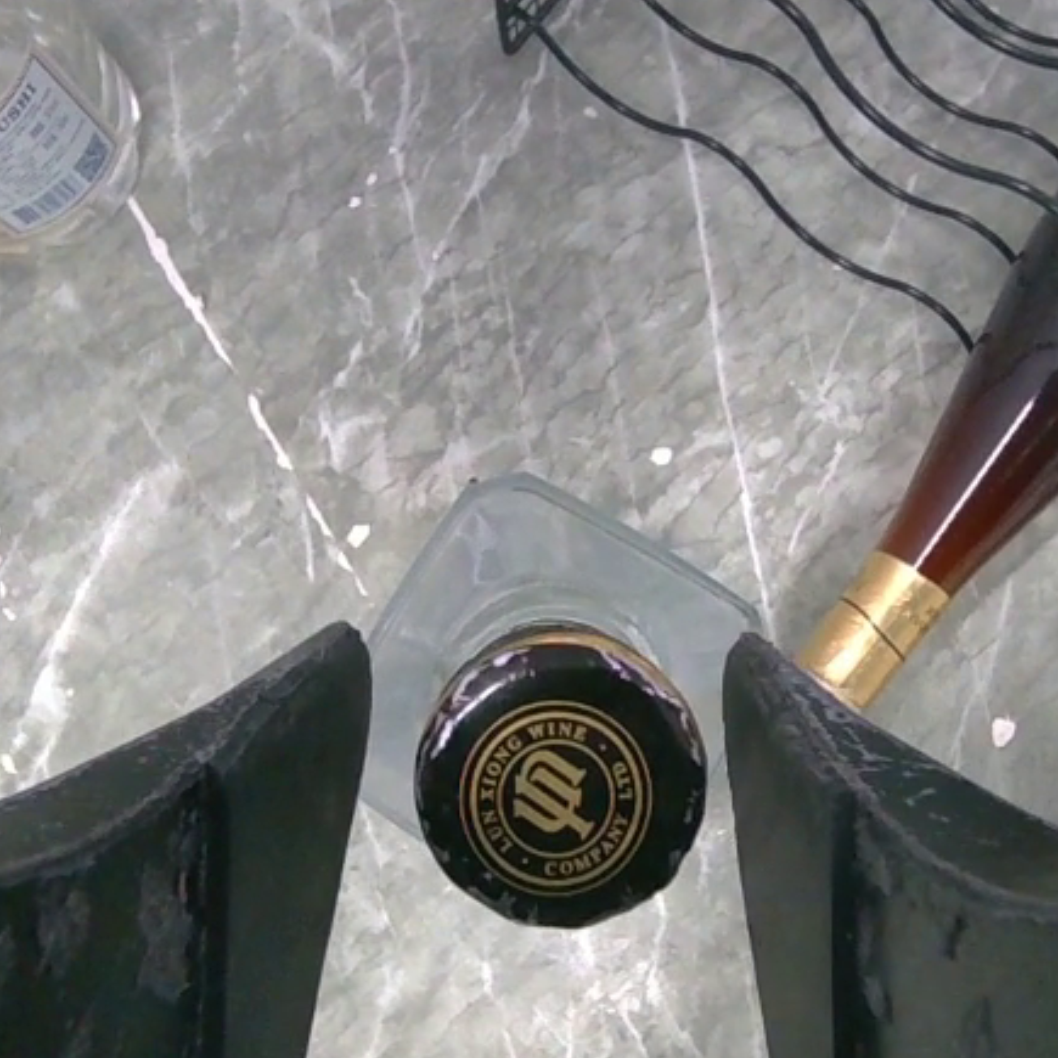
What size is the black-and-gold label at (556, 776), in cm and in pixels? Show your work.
Actual size: about 1.8 cm
Opposite edges: (556, 701), (556, 896)
Size in the image = 896 - 701 = 195 px
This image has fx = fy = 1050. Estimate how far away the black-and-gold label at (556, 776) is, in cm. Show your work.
Depth = focal length * actual size / size in the image = 1050 * 1.8 / 195 = 9.7 cm
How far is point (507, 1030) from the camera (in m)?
0.366
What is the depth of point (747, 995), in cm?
37.1
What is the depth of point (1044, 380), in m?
0.333
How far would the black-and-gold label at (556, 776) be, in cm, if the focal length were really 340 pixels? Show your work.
Depth = focal length * actual size / size in the image = 340 * 1.8 / 195 = 3.1 cm
